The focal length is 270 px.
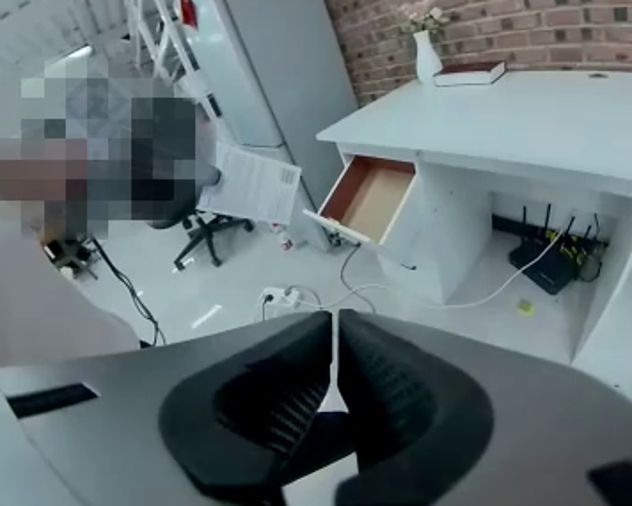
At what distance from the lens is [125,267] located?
8.289 feet

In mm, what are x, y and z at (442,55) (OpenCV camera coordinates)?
(556, -814, 871)

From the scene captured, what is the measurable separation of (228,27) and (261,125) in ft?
1.538

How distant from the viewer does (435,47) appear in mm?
860

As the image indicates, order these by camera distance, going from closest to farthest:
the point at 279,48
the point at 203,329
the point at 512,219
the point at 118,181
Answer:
1. the point at 118,181
2. the point at 279,48
3. the point at 512,219
4. the point at 203,329

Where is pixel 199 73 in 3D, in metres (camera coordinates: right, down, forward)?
(-0.717, -1.016, 1.284)

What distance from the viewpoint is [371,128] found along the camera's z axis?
767 mm

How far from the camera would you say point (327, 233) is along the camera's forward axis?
5.312ft

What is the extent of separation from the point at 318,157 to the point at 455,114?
83.2 centimetres

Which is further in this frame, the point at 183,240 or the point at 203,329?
the point at 183,240

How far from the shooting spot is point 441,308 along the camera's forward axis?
115.5 cm

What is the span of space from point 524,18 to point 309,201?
4.189ft

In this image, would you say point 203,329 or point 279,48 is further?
point 203,329

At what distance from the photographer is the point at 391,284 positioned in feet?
4.430

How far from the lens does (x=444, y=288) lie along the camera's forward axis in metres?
1.090

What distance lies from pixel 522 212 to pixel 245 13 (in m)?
1.543

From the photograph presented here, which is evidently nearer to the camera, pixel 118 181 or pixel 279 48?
pixel 118 181

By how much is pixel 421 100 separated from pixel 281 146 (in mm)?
683

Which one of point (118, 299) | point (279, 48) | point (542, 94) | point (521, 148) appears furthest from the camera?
point (118, 299)

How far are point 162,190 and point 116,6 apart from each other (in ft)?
13.802

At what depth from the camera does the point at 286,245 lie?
186.5 cm

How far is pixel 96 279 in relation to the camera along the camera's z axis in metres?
2.480

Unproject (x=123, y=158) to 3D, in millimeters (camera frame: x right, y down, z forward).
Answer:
(-193, -81, 224)
